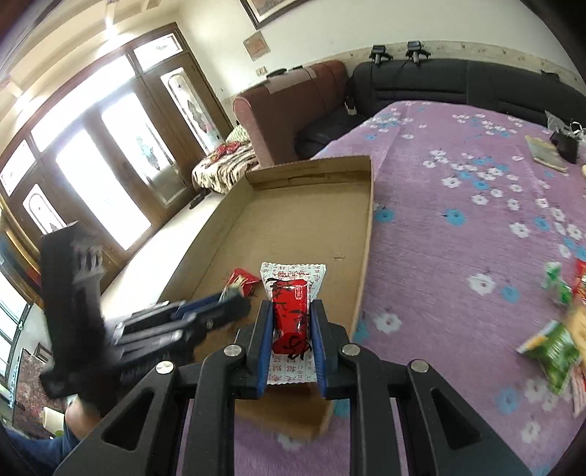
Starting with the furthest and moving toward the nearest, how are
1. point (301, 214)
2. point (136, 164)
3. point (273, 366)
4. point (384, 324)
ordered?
point (136, 164)
point (301, 214)
point (384, 324)
point (273, 366)

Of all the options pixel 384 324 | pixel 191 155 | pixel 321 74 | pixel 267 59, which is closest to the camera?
pixel 384 324

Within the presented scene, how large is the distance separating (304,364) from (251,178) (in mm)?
311

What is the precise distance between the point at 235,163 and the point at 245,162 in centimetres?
17.6

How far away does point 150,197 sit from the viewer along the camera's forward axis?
2461 millimetres

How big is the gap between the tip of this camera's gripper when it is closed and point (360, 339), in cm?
7.2

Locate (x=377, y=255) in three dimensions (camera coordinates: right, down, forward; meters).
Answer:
(0.083, 0.008, 0.211)

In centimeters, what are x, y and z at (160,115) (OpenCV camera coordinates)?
(-170.4, -170.8, 217.4)

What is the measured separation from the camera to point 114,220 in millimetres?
2210

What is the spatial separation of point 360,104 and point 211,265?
1541 millimetres

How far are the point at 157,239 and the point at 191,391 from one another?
2939 mm

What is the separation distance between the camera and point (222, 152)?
2.191 metres

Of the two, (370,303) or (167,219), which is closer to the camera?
(370,303)

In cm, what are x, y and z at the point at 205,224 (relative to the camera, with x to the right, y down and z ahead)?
(-11.7, -3.1, 28.7)

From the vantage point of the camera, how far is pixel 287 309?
0.111 m

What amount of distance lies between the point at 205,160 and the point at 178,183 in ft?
2.072

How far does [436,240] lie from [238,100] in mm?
1271

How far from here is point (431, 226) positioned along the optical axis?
20.5cm

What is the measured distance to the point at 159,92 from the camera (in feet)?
6.618

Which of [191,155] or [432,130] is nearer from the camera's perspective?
[432,130]

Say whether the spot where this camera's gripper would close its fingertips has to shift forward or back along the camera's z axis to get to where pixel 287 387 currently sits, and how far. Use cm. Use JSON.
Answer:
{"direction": "forward", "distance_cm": 2.3}

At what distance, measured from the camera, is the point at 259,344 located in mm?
83

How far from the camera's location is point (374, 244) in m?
0.221

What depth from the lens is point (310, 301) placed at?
0.402 feet

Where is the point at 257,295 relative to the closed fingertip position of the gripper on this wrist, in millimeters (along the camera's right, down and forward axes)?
(-36, 11, 92)

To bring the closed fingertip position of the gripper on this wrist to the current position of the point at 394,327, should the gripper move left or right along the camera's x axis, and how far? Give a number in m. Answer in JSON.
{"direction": "right", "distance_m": 0.080}

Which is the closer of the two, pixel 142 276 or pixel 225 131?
pixel 142 276
